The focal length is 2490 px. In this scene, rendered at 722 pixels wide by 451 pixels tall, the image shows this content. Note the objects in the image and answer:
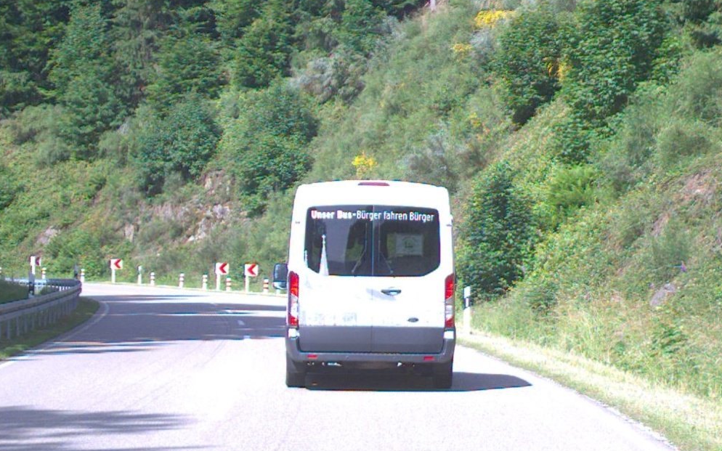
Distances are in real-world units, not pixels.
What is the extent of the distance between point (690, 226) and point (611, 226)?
14.5 meters

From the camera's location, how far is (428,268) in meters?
28.3

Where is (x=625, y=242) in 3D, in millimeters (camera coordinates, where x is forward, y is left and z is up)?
(59330, -6307, -417)

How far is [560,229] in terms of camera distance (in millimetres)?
67924

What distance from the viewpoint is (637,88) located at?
73.4 m

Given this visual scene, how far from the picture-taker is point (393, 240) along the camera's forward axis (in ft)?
93.2

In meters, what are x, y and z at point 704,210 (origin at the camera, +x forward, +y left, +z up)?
(54.83, -7.60, 0.32)

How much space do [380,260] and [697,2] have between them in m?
52.7

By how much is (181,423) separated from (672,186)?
37.1m

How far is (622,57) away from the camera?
7347 centimetres

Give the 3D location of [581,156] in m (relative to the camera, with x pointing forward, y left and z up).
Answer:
(73.78, -6.54, 2.03)

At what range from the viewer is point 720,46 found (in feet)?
225

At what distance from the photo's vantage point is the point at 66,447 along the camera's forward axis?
784 inches

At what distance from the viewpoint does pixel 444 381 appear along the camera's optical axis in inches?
1198

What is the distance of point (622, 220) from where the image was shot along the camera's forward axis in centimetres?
6047

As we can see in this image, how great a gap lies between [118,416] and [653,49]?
5142 cm
